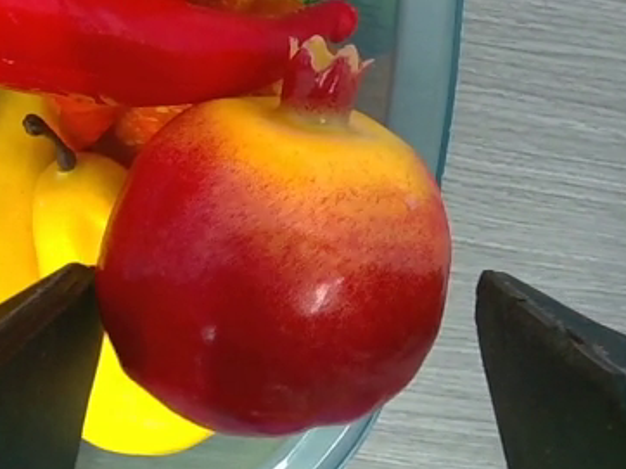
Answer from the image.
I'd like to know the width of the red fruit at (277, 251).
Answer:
2.8 inches
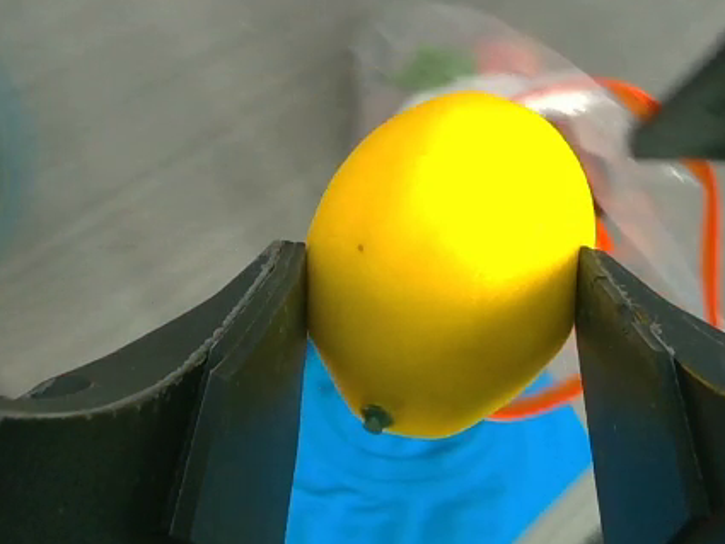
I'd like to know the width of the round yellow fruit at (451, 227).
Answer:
2.1 inches
